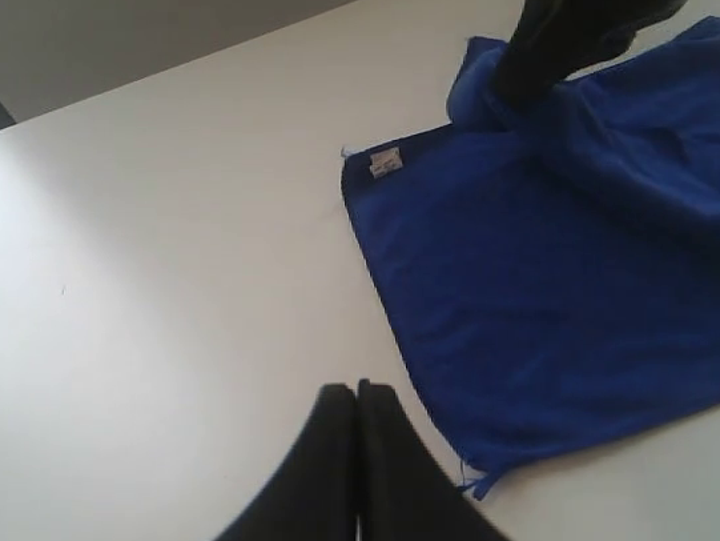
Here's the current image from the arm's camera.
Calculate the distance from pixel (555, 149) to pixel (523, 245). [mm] approx. 68 mm
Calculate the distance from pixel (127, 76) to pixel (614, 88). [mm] approx. 746 mm
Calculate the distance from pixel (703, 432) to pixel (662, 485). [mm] approx. 37 mm
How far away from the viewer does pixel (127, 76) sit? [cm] approx. 98.8 cm
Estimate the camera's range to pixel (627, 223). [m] approx. 0.431 m
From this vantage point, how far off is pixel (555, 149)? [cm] approx. 44.0 cm
